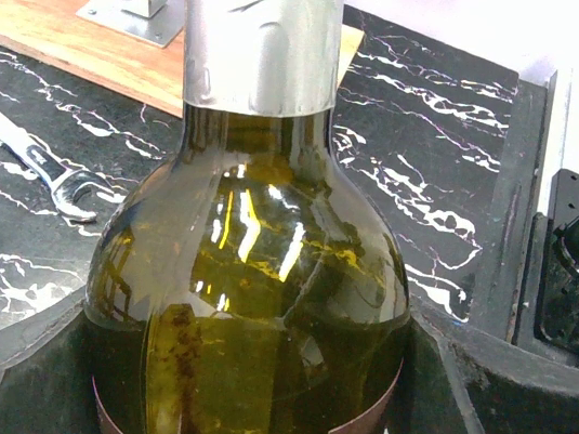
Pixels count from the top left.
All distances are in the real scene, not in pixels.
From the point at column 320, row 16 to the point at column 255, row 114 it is 0.019 meters.
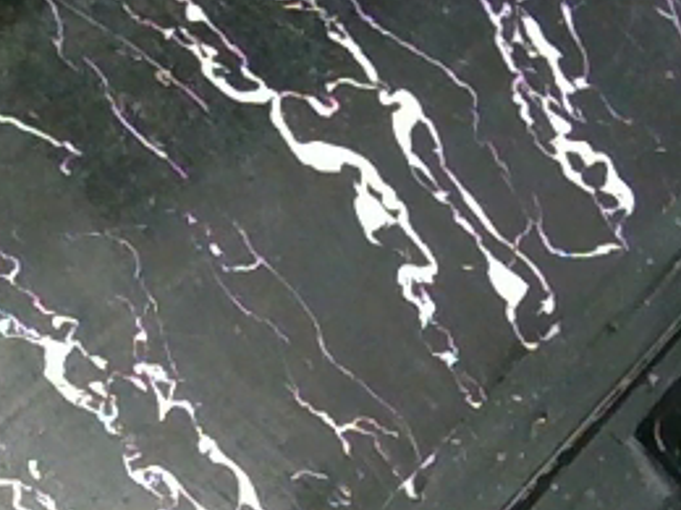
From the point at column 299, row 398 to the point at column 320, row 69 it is 0.133 meters.
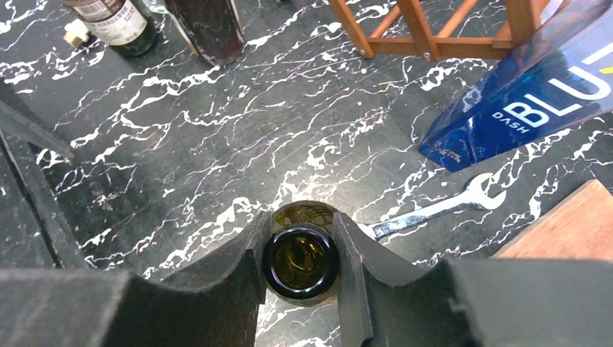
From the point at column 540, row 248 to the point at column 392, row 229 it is 0.182 meters.
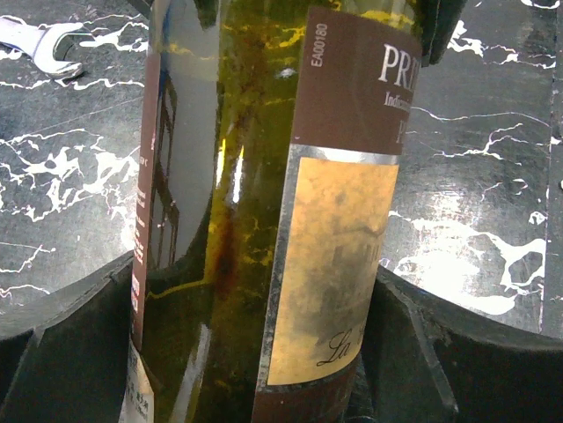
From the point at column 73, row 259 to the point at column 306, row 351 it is 0.180 meters.
